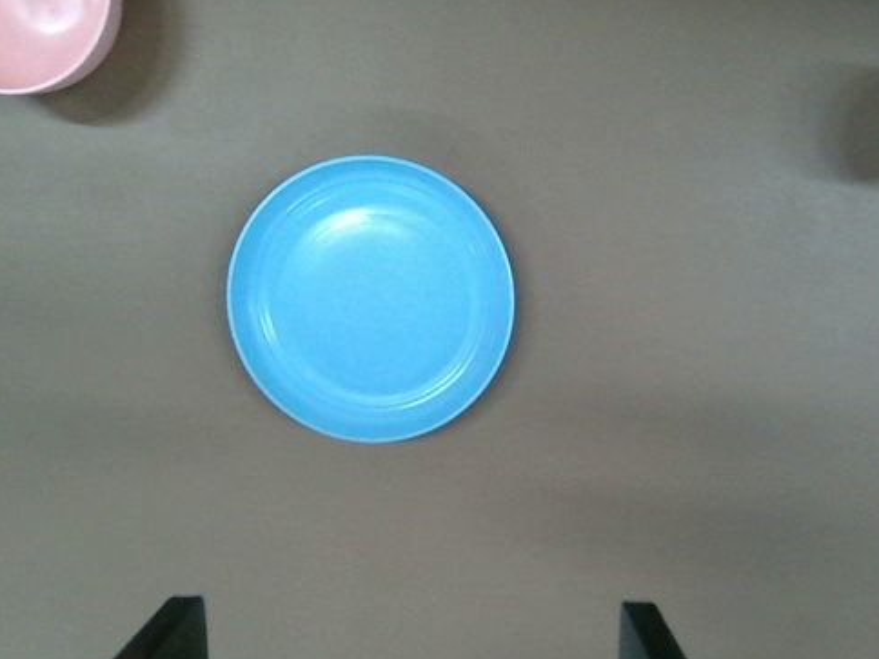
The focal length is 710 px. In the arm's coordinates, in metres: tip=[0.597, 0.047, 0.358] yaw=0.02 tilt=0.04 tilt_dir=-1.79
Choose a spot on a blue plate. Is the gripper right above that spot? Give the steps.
Blue plate: at (371, 282)
Spot straight below the gripper: (450, 372)
Gap right in the image: about -0.055 m
Gap up in the image: about 0.065 m
Image right, in the arm's axes = (cos(yaw), sin(yaw)) = (cos(0.02), sin(0.02)) = (1.000, 0.020)
Image up, in the arm's axes = (-sin(yaw), cos(yaw)) = (-0.020, 1.000)
Move = gap right * image right + gap up * image up = -0.055 * (1.000, 0.020) + 0.065 * (-0.020, 1.000) = (-0.056, 0.064) m
Target = tip + move = (0.597, 0.047) + (-0.056, 0.064) = (0.541, 0.111) m
Length of the move = sqrt((-0.056)^2 + 0.064^2) = 0.085 m
Lined up (within 0.02 m)? 0.085 >= 0.02, so no
